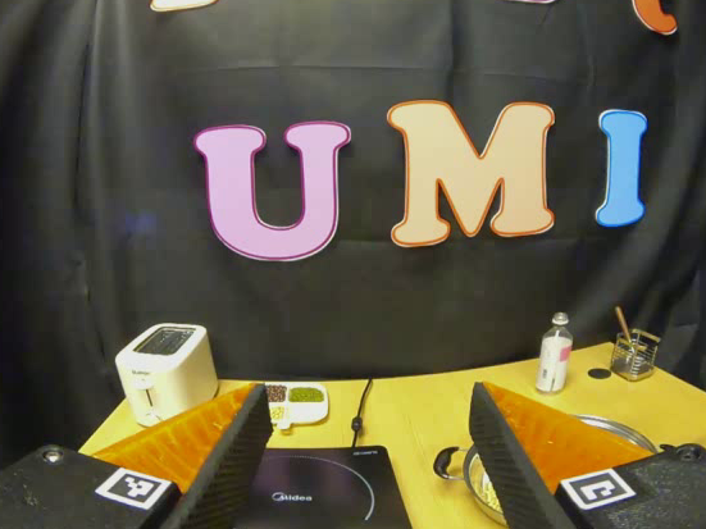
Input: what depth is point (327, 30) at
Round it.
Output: Its depth is about 27 inches.
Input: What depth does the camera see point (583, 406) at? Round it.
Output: The camera is 25 inches from point (583, 406).
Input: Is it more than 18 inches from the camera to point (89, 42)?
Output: yes
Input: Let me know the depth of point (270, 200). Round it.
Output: 30 inches, roughly.
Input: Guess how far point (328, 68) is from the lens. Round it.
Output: Its depth is about 27 inches.
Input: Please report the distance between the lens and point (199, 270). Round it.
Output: About 31 inches.
